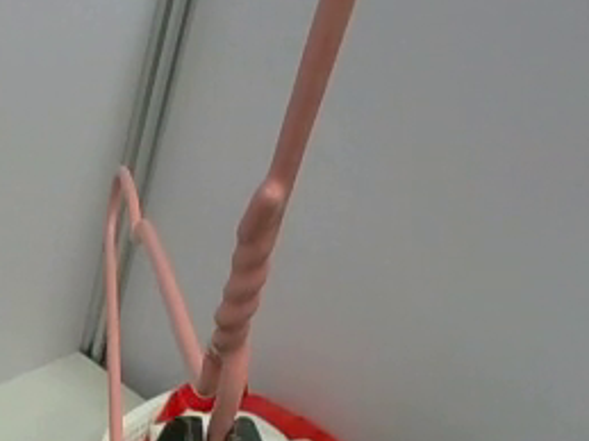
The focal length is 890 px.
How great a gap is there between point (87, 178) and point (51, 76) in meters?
0.15

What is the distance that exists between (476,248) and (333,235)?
16.0 cm

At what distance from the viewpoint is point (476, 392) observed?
91.8 centimetres

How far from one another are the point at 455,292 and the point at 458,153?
13.8cm

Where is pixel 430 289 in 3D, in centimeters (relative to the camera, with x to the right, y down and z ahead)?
(13.7, 7.2, 92.4)

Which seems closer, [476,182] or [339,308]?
[476,182]

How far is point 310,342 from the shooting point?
3.332 feet

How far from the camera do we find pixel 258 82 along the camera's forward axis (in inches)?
38.81

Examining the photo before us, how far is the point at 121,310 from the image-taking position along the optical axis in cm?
116.9

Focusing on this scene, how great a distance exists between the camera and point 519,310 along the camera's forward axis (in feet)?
2.87

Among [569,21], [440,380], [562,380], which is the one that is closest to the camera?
[569,21]

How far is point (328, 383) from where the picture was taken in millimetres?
1014

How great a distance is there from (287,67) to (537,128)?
0.27 m

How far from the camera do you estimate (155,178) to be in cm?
109.1

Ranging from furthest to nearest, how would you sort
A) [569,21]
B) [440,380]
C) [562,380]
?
1. [440,380]
2. [562,380]
3. [569,21]

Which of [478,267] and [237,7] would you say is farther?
[237,7]

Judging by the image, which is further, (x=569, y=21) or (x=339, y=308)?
(x=339, y=308)

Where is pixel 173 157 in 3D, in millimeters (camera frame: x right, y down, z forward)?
(-145, -73, 1068)

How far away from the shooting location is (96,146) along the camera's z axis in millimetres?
1023

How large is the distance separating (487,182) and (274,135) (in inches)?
9.58

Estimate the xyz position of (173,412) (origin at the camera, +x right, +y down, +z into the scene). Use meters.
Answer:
(-0.138, 0.220, 0.993)

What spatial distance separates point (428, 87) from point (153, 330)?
0.49 metres

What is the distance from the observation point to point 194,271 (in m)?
1.09
